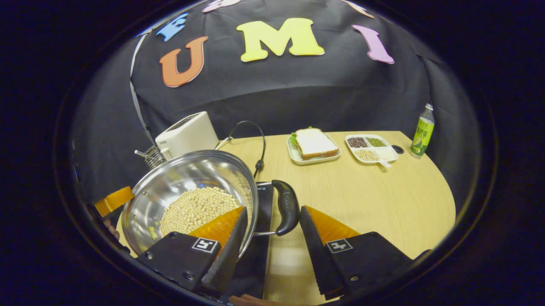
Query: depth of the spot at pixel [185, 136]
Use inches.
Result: I'd estimate 12.3 inches.
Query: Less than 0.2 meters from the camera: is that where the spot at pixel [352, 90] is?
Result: No.
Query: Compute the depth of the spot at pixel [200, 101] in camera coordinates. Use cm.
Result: About 54.0 centimeters.
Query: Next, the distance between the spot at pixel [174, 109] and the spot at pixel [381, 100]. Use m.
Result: About 1.038 meters.
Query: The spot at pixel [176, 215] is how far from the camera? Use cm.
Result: It's 19.0 centimeters away.
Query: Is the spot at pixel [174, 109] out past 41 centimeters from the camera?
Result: Yes.
